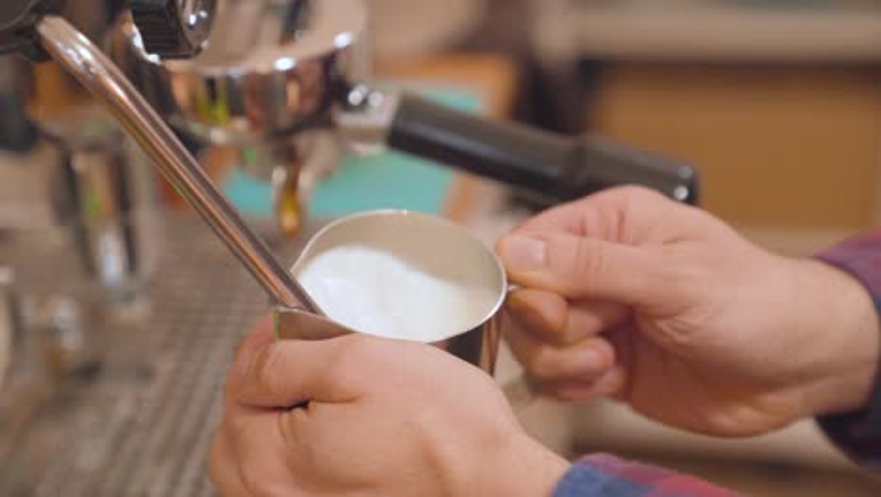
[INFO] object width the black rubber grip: 0.024m.
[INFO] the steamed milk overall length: 0.068m.
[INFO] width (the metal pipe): 0.010m.
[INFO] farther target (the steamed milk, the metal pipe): The steamed milk.
